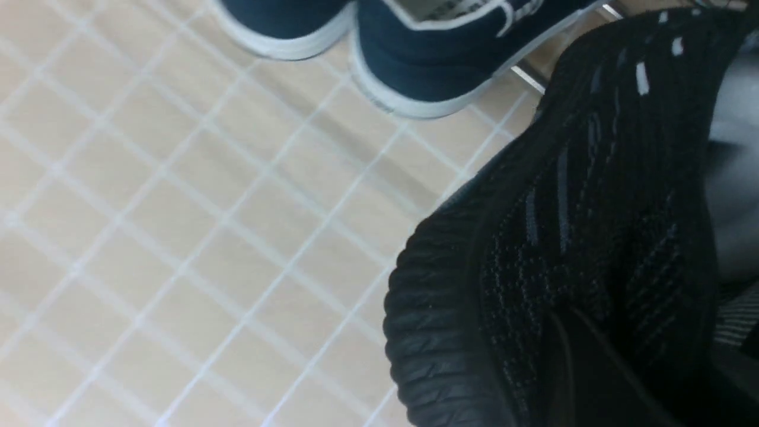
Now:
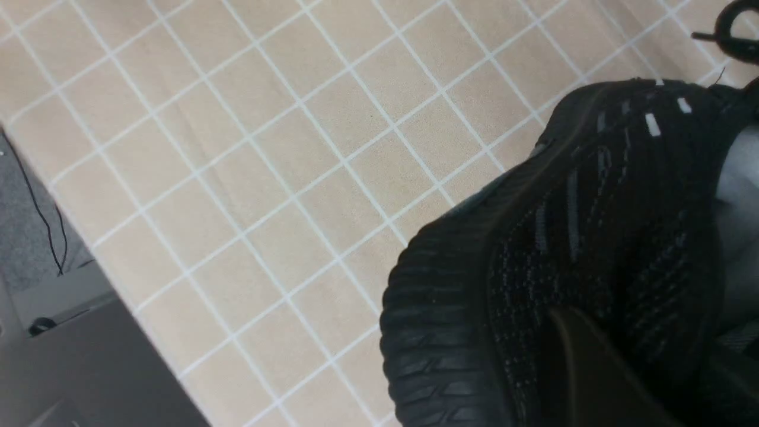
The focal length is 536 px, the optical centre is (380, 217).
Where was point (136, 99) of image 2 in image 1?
out of view
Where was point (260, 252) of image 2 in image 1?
out of view
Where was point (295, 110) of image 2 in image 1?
[86, 391]
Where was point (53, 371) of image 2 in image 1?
out of view
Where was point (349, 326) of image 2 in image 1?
out of view
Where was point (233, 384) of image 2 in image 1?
out of view
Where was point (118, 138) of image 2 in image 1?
out of view
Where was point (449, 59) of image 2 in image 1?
[244, 287]
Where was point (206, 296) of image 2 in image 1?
out of view
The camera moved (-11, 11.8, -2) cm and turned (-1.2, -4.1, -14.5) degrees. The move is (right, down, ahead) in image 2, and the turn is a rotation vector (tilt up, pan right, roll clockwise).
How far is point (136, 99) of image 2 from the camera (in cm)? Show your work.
In image 1: out of view, so can't triangulate
Depth ≈ 33.8 cm
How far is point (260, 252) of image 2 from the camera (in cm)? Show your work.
In image 1: out of view, so can't triangulate
Depth ≈ 32.9 cm
